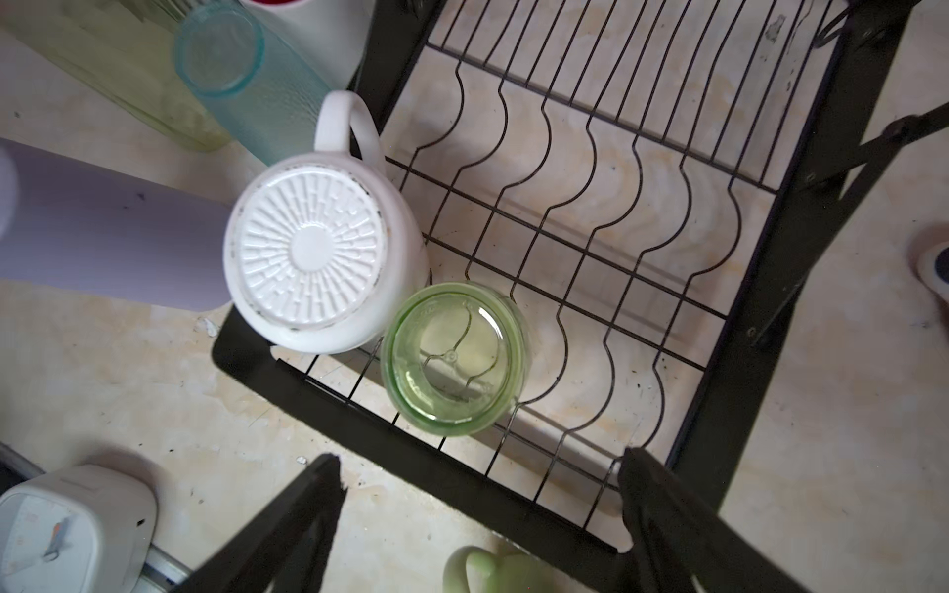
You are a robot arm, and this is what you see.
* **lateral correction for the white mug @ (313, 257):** left
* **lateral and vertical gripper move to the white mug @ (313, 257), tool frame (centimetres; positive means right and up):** [-8, 3]
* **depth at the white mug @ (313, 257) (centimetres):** 16
